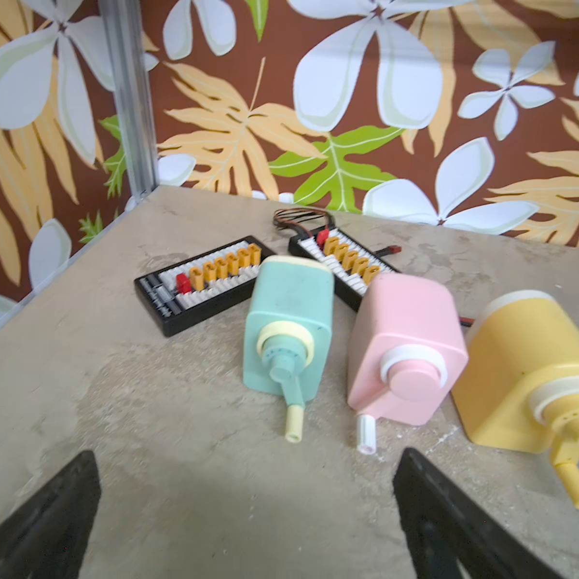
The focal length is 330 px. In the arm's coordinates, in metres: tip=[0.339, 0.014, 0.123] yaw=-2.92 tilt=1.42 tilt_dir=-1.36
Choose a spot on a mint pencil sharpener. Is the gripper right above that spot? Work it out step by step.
Mint pencil sharpener: pixel (285, 326)
Spot straight below the gripper: below the picture
Offset right in the picture ≈ 0.021 m
Offset up in the picture ≈ 0.095 m
Picture right, in the arm's axes = (cos(yaw), sin(yaw)) = (cos(-2.92), sin(-2.92)) = (-0.976, -0.220)
Picture up, in the arm's axes = (-sin(yaw), cos(yaw)) = (0.220, -0.976)
Move = offset right × picture right + offset up × picture up = 0.021 × (-0.976, -0.220) + 0.095 × (0.220, -0.976) = (0.000, -0.097) m
New position = tip + move = (0.339, 0.014) + (0.000, -0.097) = (0.339, -0.083) m
Length of the move = √(0.000² + (-0.097)²) = 0.097 m
Lined up (within 0.02 m)? 0.097 ≥ 0.02, so no
